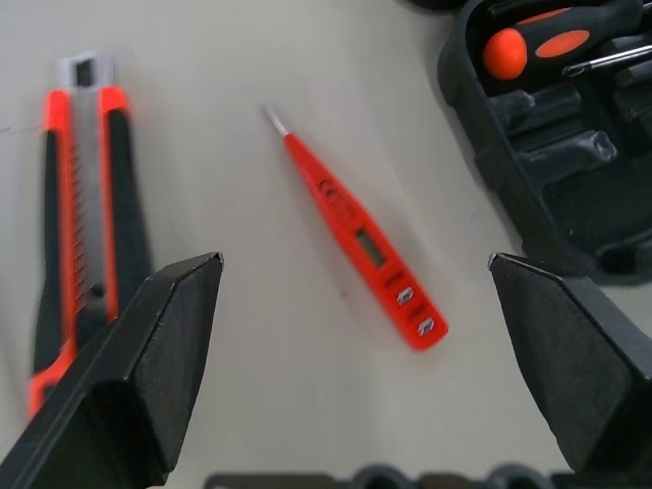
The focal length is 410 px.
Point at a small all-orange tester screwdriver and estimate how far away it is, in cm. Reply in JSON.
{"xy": [403, 300], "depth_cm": 15.8}
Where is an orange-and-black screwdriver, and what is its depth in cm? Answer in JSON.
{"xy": [544, 41], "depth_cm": 18.0}
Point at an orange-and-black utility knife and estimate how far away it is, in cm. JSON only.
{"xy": [96, 250], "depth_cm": 14.6}
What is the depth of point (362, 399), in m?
0.160
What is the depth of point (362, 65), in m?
0.190
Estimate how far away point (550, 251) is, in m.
0.162
